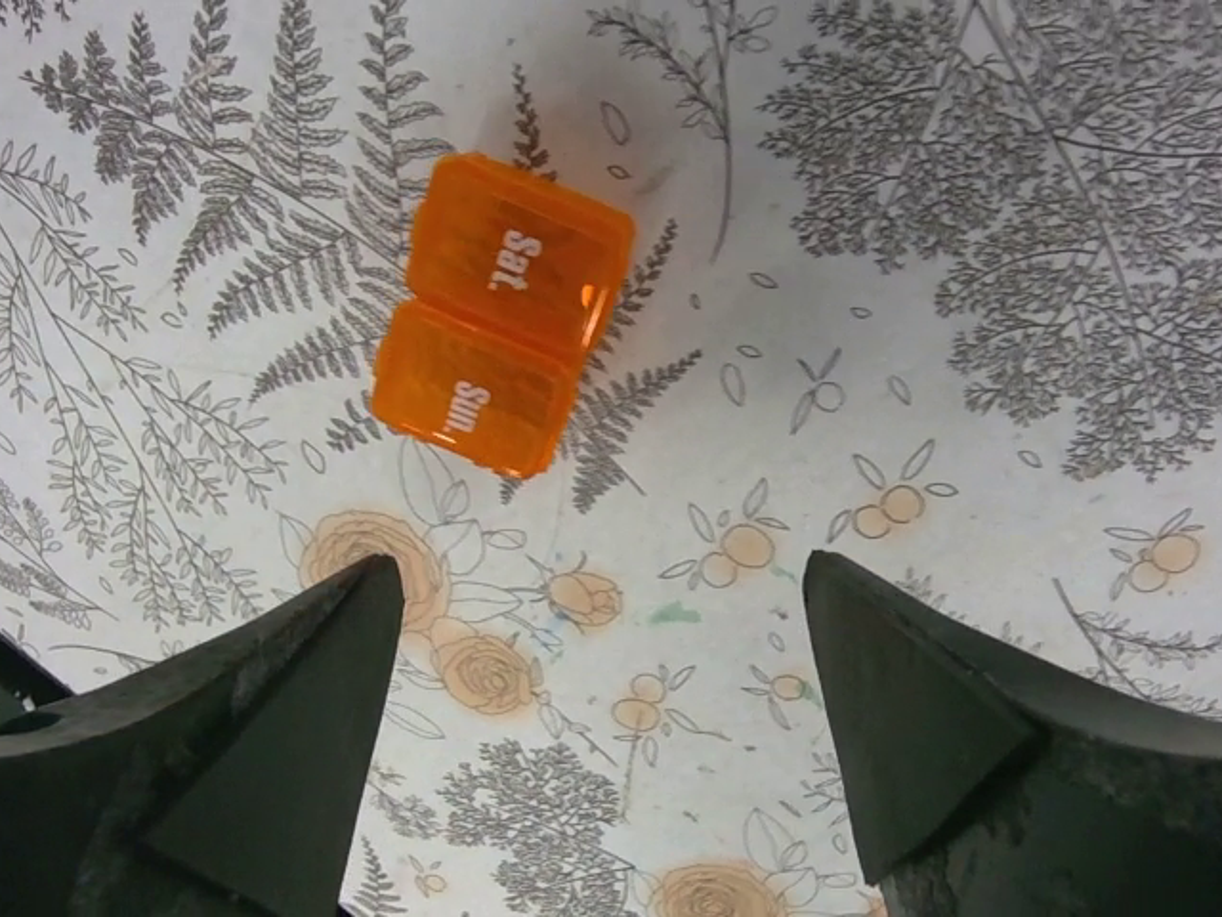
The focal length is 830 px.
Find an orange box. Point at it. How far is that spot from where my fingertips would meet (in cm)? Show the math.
Where the fingertips would meet: pixel (601, 569), depth ~ 14.9 cm
Orange box: pixel (522, 247), depth ~ 15.4 cm
Forward = object depth - fingertip depth = 15.4 - 14.9 = 0.5 cm
Right of the fingertips ~ -1.5 cm
Down from the fingertips ~ -5.9 cm
Distance = sqrt(forward**2 + right**2 + down**2) = sqrt(0.5**2 + (-1.5)**2 + (-5.9)**2) = 6.1 cm
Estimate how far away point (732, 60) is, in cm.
15.7
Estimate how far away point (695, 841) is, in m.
0.243
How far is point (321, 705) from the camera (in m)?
0.110
